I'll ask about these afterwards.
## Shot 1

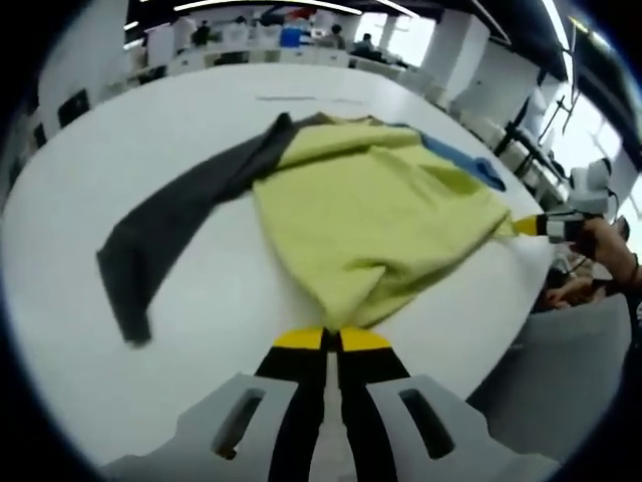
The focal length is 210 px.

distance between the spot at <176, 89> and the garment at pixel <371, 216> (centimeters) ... 68.4
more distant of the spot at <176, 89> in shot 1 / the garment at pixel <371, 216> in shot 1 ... spot at <176, 89> in shot 1
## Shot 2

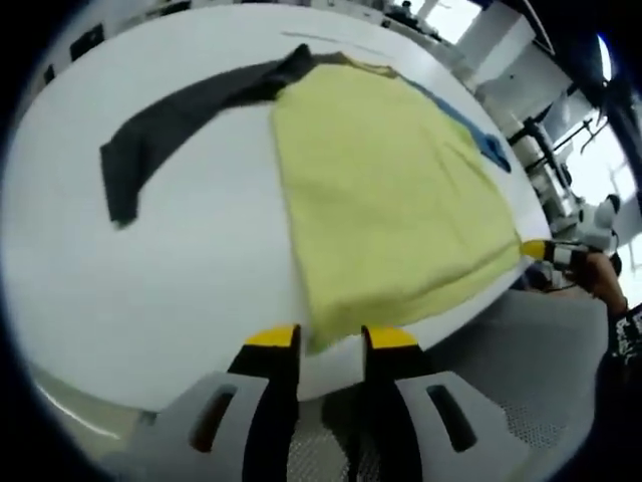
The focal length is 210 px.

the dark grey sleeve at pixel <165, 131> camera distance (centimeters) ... 13.5
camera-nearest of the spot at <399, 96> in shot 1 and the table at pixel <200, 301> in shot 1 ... table at pixel <200, 301> in shot 1
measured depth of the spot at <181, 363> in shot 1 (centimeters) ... 9.9
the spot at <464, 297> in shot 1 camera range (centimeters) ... 17.5
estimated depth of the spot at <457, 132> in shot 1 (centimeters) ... 55.8
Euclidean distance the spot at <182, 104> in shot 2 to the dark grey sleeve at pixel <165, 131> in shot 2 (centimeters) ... 3.9
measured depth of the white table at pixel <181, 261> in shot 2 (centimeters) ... 11.2
